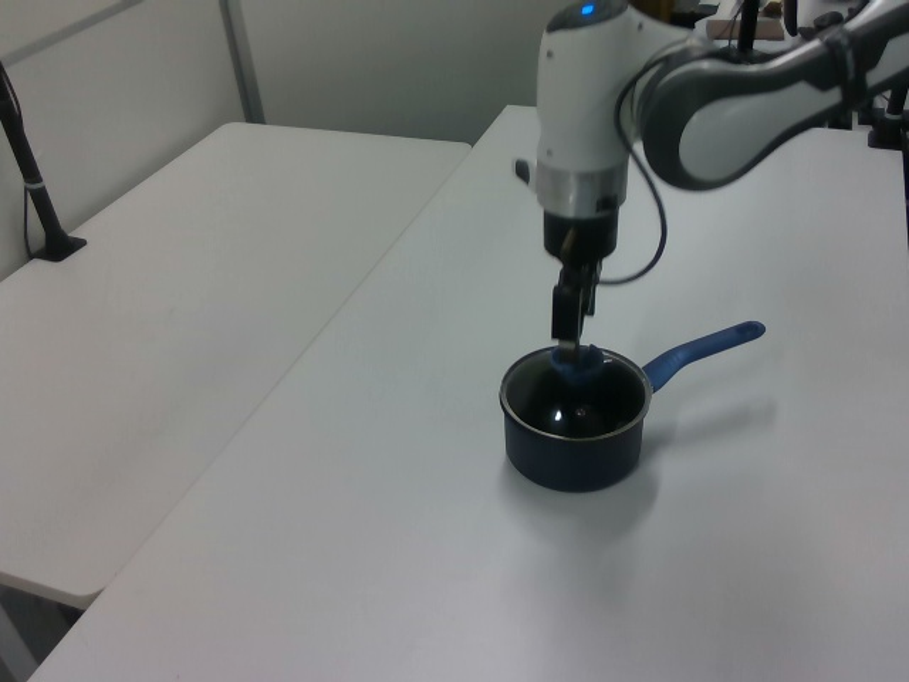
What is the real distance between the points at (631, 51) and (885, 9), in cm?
19.7
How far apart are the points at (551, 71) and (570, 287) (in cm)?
20.5
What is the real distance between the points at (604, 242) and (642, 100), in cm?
15.1
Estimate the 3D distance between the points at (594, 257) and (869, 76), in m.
0.283
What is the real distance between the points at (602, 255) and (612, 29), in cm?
21.8
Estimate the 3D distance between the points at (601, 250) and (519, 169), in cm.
12.1
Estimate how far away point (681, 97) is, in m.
0.685
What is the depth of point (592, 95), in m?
0.747
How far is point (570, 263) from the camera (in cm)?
85.4
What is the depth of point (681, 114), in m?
0.683
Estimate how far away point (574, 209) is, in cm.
81.2
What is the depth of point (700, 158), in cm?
69.1
